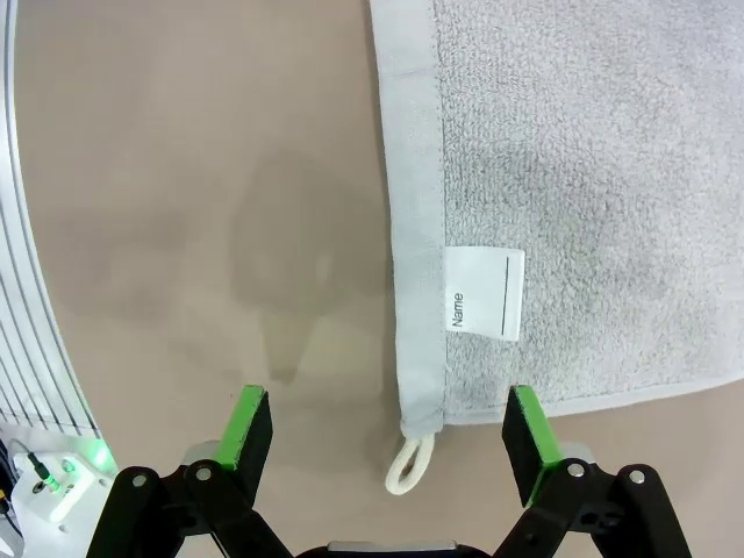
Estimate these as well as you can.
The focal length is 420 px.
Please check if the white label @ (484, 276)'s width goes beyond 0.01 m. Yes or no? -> Yes.
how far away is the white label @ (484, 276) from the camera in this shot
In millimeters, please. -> 138
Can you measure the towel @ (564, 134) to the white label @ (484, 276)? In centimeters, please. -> 5.5
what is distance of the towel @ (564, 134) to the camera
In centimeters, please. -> 12.0
